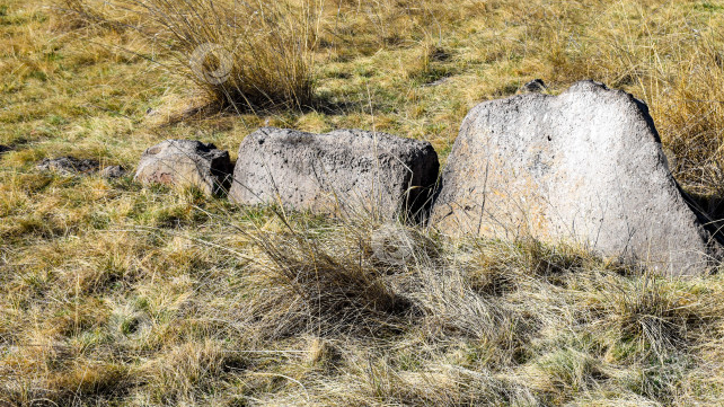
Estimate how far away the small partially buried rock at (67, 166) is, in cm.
378.5
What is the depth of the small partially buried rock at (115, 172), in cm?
368.6
